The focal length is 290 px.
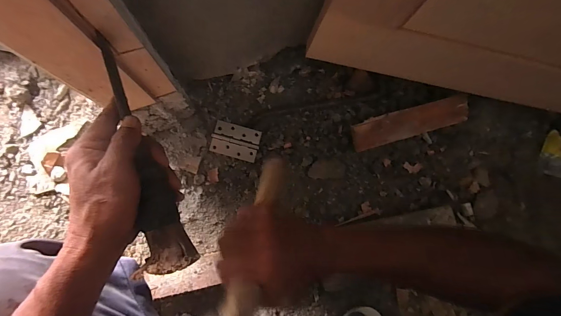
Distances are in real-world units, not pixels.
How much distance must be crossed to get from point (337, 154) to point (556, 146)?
556 millimetres

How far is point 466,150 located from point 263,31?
1.720 feet

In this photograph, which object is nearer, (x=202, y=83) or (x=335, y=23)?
(x=335, y=23)

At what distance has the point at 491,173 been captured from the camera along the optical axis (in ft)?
2.21

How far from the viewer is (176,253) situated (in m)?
0.26

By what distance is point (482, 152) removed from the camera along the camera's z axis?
0.67m

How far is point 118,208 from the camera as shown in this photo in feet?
0.82

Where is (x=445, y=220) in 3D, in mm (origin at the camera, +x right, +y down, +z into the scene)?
(345, 130, 606)

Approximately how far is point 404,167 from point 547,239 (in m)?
0.38

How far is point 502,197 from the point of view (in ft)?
2.21

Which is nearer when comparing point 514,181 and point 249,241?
point 249,241

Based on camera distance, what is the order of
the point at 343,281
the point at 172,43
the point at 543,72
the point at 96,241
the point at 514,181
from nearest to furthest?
the point at 96,241 < the point at 172,43 < the point at 343,281 < the point at 514,181 < the point at 543,72

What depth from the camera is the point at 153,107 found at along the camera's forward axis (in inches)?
19.51

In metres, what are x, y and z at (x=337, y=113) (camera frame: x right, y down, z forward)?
(0.131, -0.101, 0.660)

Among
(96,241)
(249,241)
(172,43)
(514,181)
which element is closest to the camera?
(96,241)

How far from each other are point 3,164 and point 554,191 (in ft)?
4.21

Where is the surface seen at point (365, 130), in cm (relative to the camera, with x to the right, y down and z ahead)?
(18.3, -6.0, 62.6)

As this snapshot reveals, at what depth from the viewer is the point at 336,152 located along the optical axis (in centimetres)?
65.5

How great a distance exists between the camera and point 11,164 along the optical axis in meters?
0.63

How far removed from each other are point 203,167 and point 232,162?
0.06m

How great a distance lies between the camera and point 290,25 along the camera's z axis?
544 mm

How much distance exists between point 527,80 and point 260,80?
33.13 inches

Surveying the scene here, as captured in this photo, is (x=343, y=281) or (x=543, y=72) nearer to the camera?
(x=343, y=281)
